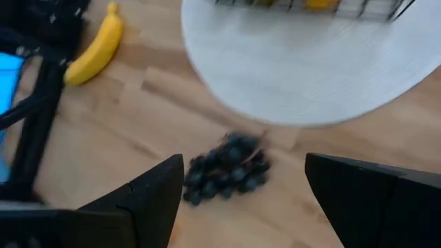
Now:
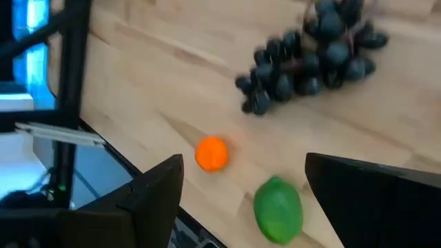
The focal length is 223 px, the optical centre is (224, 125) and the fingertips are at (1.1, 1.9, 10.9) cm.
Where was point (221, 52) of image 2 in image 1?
[168, 150]
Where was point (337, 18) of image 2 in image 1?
[239, 152]
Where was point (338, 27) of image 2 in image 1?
[239, 158]
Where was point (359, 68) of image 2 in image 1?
[252, 184]
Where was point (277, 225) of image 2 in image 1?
out of view
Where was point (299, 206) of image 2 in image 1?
out of view
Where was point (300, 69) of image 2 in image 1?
[218, 180]
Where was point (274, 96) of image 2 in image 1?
[203, 194]
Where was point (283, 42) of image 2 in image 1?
[208, 159]
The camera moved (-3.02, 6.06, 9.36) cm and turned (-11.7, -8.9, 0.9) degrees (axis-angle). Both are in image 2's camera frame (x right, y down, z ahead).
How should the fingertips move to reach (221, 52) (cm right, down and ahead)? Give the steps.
In image 1: (168, 150)
Lens distortion: small
Without the rotation = (168, 150) rotated by (11.7, 8.9, -0.9) degrees = (204, 105)
Parallax in y = 105 − 52 = 53 px
Pixels from centre = 105 − 125 = -20 px
Depth = (focal length × move down − pixels from centre × move ahead) ÷ parallax = (223 × 6.06 − (-20) × 9.36) ÷ 53 = (1351.38 − (-187.2)) ÷ 53 = 1538.58 ÷ 53 = 29.0 cm
Right of the camera = (x − centre x) × depth ÷ focal length = (221 − 224) × 29.0 ÷ 223 = -0.4 cm
Down from the camera = (y − centre y) × depth ÷ focal length = (52 − 125) × 29.0 ÷ 223 = -9.5 cm
From the fingertips = (right, down, depth) − fingertips = (-0.4, -9.5, 29.0) − (1.1, 1.9, 10.9) = (-1.5, -11.4, 18.1) cm
Between the fingers? no
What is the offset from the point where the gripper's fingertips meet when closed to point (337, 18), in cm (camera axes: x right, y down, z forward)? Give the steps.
In image 1: (239, 152)
Lens distortion: small
Without the rotation = (239, 152) rotated by (11.7, 8.9, -0.9) degrees = (275, 106)
Parallax in y = 106 − 18 = 88 px
Pixels from centre = 106 − 125 = -19 px
Depth = (focal length × move down − pixels from centre × move ahead) ÷ parallax = (223 × 6.06 − (-19) × 9.36) ÷ 88 = (1351.38 − (-177.84)) ÷ 88 = 1529.22 ÷ 88 = 17.4 cm
Right of the camera ≈ 9.0 cm
Down from the camera ≈ -8.4 cm
From the fingertips = (right, down, depth) − fingertips = (9.0, -8.4, 17.4) − (1.1, 1.9, 10.9) = (7.9, -10.3, 6.5) cm
Between the fingers? no
